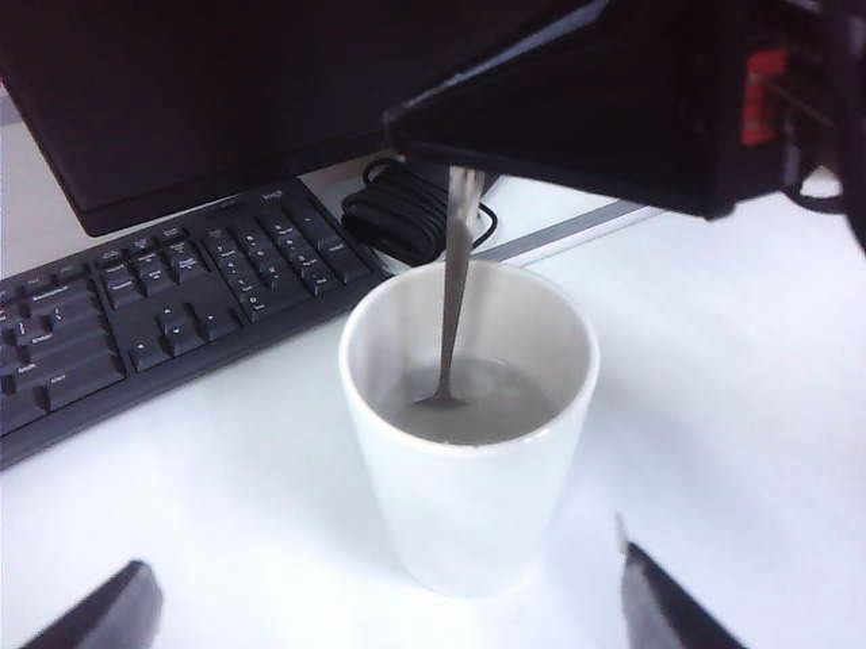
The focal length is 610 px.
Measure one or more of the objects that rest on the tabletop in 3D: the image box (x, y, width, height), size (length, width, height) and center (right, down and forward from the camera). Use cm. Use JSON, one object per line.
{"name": "white cup", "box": [338, 261, 261, 335], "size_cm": [8.1, 8.0, 12.5], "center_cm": [1.3, 5.0, 24.2]}

